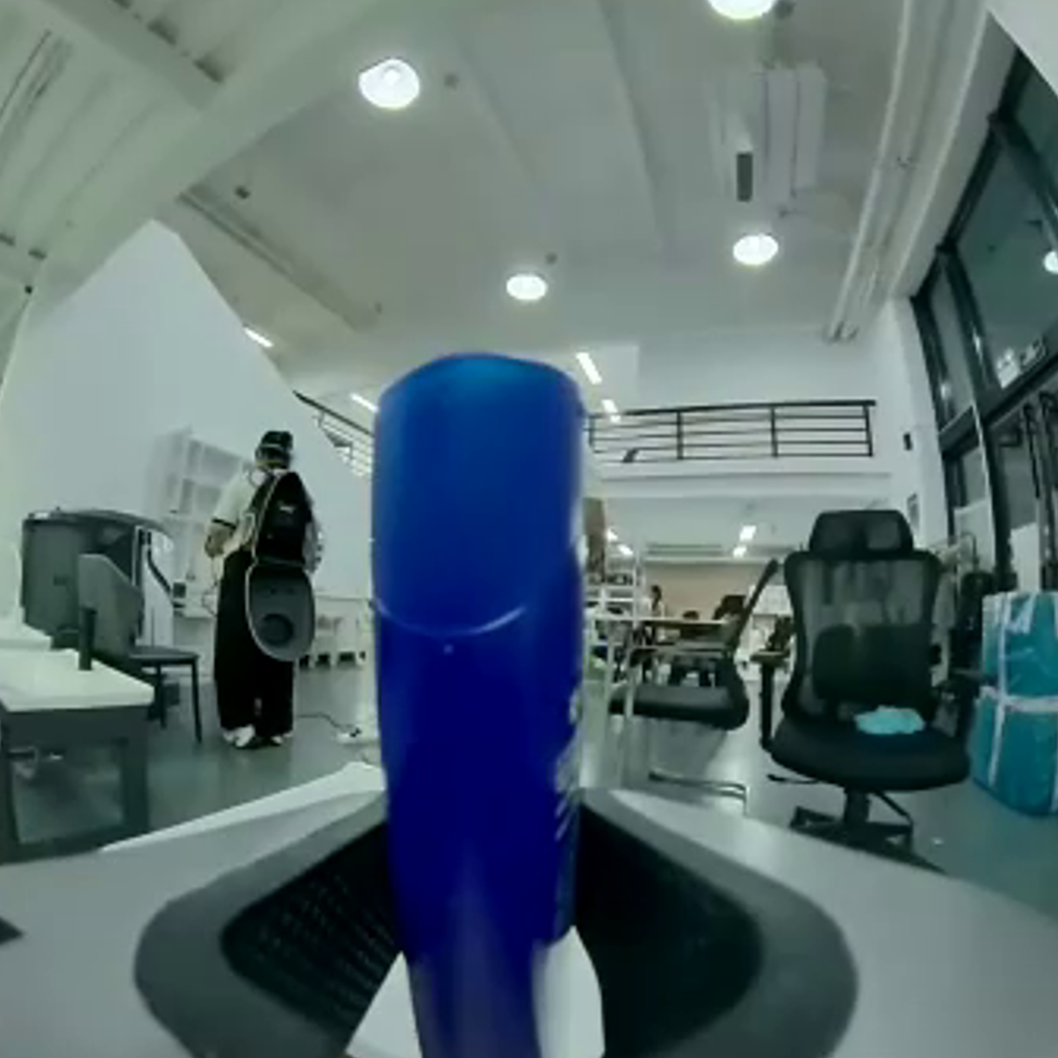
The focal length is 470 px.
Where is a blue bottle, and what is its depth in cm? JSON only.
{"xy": [483, 672], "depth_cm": 7.6}
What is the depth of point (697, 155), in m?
3.758
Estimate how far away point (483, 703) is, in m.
0.076
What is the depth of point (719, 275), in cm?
527.6
